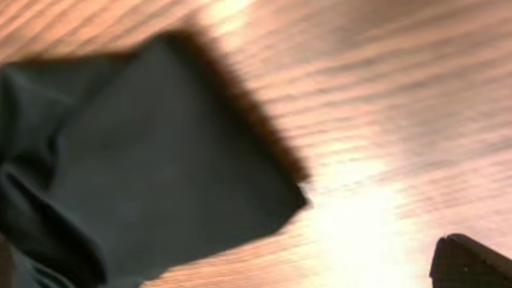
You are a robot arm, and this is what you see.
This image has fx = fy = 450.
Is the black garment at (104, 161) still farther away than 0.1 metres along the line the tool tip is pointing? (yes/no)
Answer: Yes.
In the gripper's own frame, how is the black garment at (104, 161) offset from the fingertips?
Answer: Left: 0.068 metres, then down: 0.071 metres, then forward: 0.144 metres.
